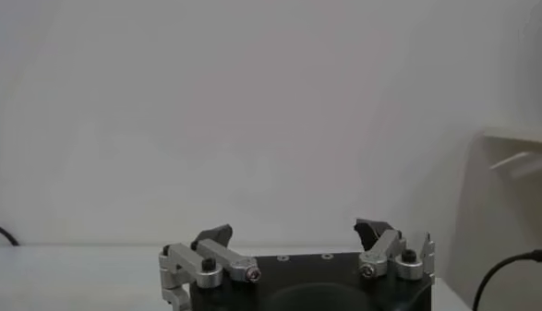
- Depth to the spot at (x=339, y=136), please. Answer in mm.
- Somewhere near 524 millimeters.
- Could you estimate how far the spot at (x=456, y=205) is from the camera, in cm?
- About 53 centimeters.
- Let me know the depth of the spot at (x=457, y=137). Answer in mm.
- I'd estimate 511 millimeters.
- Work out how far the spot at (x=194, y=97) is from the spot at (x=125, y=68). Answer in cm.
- It comes to 13 centimeters.
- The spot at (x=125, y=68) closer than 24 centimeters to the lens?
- nope
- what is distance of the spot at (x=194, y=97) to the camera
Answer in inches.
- About 21 inches.
